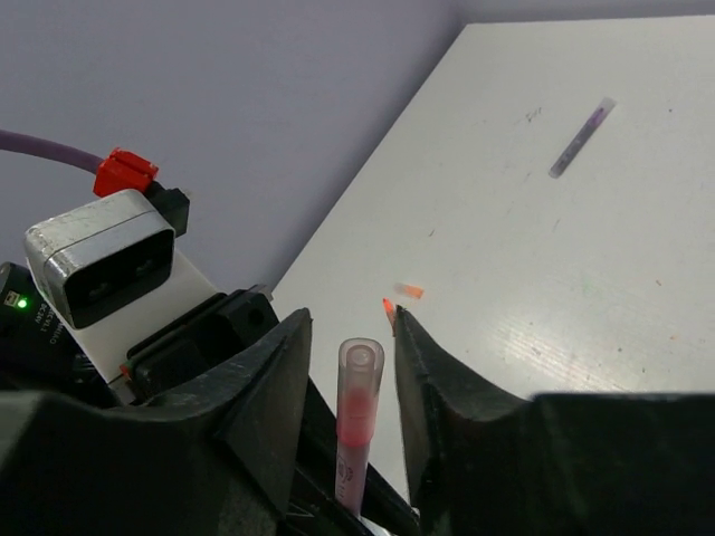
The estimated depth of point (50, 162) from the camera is 53.2 centimeters.
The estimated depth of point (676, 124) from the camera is 48.2 centimeters.
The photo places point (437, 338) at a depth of 52.9 centimeters.
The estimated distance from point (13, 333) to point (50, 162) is 43.6 centimeters.
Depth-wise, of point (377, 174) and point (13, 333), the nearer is point (13, 333).
